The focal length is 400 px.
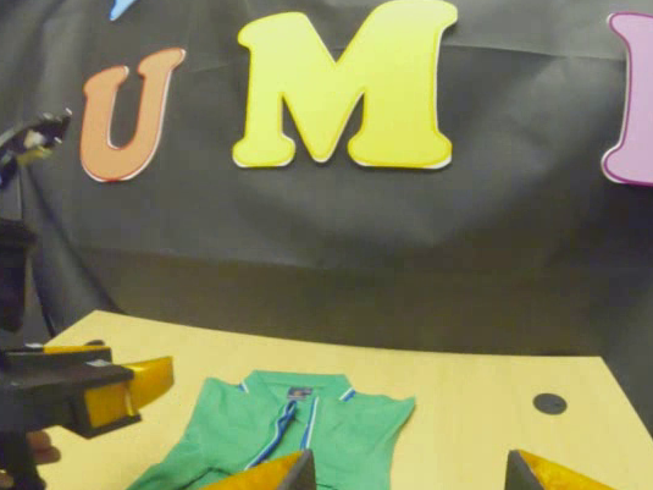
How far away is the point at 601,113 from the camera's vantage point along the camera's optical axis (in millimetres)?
464

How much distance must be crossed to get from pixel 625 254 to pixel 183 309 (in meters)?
0.81

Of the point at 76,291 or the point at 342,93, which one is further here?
the point at 76,291

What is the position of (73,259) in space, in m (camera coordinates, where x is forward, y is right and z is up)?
(0.823, -0.611, -0.004)

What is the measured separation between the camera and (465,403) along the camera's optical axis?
478 mm

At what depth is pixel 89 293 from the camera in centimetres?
83.9

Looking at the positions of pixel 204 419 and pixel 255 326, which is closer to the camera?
pixel 204 419

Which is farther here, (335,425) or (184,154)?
(184,154)

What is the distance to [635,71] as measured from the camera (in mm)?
423

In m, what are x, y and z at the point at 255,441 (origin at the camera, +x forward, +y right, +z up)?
(0.412, -0.093, -0.251)

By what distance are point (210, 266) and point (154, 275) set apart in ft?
0.48

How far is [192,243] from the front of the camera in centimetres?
71.3

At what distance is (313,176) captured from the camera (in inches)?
24.43

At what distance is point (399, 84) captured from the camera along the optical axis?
21.54 inches

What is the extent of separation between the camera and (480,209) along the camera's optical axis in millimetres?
558

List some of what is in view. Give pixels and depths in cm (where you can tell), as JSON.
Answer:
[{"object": "wooden table", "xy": [487, 472], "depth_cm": 33.8}, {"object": "green shirt", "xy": [316, 486]}]

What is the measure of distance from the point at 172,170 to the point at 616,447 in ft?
2.80

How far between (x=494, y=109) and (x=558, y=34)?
0.18 metres
